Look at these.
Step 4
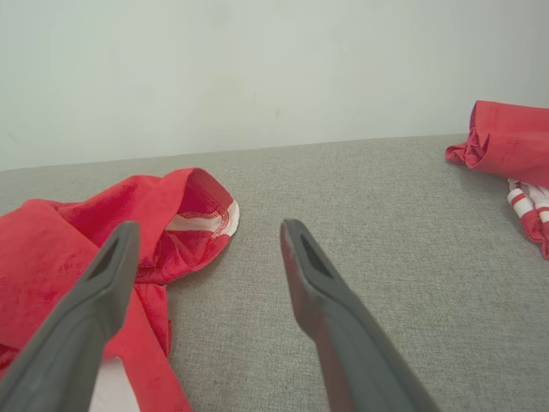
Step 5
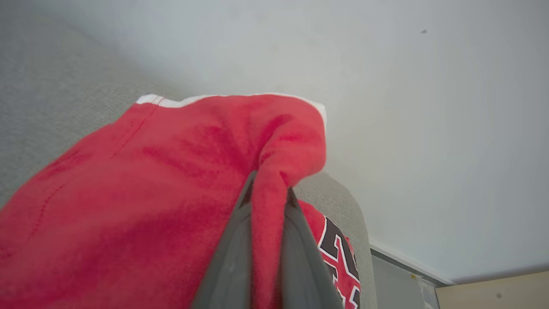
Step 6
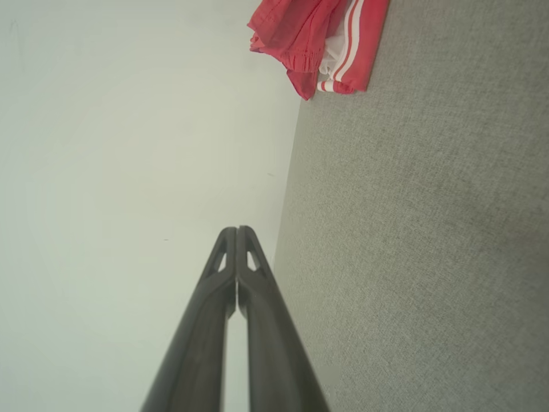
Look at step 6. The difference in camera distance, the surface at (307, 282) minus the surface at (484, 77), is 18.8 cm.
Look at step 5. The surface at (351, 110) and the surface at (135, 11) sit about 38.8 cm from each other.
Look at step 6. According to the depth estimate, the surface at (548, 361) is 11.9 cm from the camera.
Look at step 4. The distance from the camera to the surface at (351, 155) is 40.7 cm.
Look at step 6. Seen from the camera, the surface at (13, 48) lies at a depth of 48.6 cm.
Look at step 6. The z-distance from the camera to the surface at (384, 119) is 24.3 cm.
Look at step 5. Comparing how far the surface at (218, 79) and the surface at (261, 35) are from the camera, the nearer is the surface at (261, 35).
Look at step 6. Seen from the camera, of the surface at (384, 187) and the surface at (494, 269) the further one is the surface at (384, 187).
